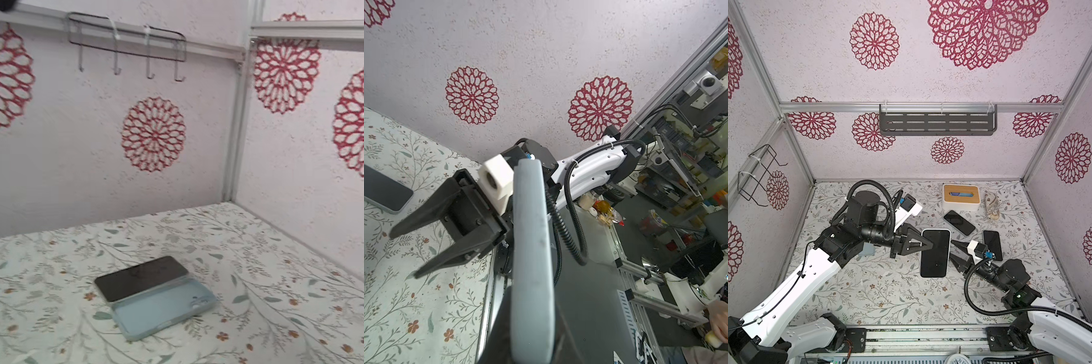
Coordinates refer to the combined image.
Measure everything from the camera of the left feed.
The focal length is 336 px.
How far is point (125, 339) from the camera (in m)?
0.437
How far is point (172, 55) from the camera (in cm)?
74.2
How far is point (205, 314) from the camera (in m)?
0.502
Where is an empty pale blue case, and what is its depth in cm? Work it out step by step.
Location: (159, 308)
Edge pixels: (118, 324), (205, 287)
Apparent span = √((205 - 118)² + (324 - 287)²) = 95 px
True span ≈ 15.0 cm
Distance = focal length · true span / apparent span = 336 · 15.0 / 95 = 53.1 cm
